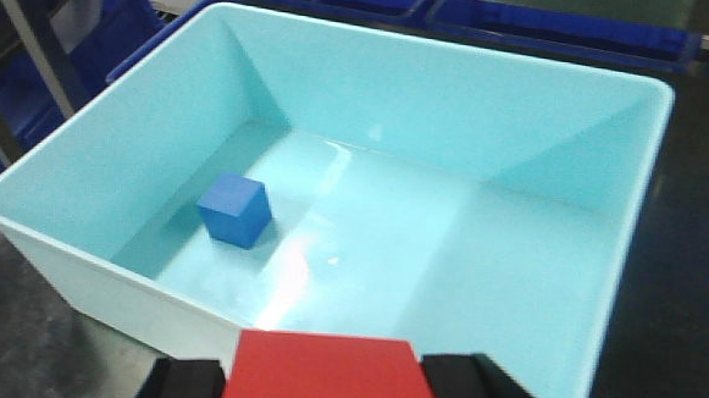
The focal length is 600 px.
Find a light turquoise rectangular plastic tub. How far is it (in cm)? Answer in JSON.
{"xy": [455, 186], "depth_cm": 43.4}
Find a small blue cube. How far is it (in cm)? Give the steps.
Location: (233, 206)
Edge pixels: (215, 239), (253, 181)
Apparent span = √((253 - 215)² + (239 - 181)²) = 69 px
Physical span ≈ 5.0 cm
Distance = focal length · physical span / apparent span = 600 · 5.0 / 69 = 43.5 cm
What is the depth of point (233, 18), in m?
0.46
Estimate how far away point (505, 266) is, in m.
0.38
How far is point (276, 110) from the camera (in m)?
0.50
